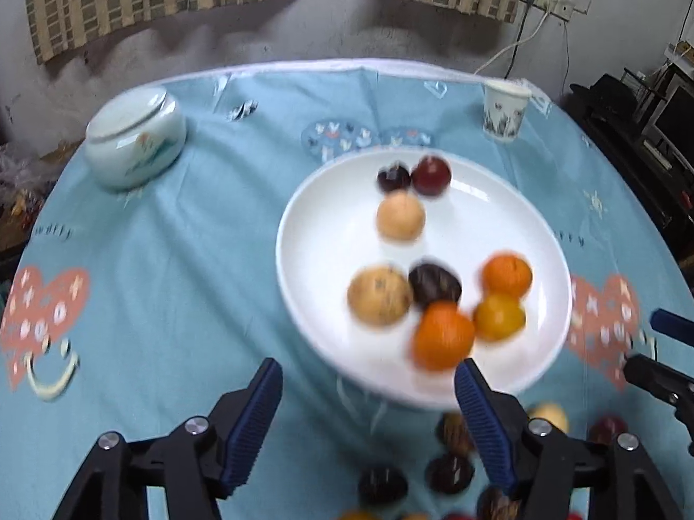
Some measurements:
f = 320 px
> In a horizontally mirrored copy of this shot, the paper cup sits on which side of the pale round fruit at (x=400, y=214), left or right?
[a] left
[b] right
[a]
> If the paper cup is the target, which direction of camera turn would worsen the aim, left or right?
[a] right
[b] left
[b]
> If the camera's near clipping plane were pushed steadily outward, which of the paper cup or the dark cherry at (x=433, y=283) would get clipped first?
[a] the dark cherry
[b] the paper cup
[a]
> For a loop over y counting down from height-1 in top-left-origin pixel coordinates, which is reached first, the paper cup or the dark cherry at (x=433, y=283)?
[a] the dark cherry
[b] the paper cup
[a]
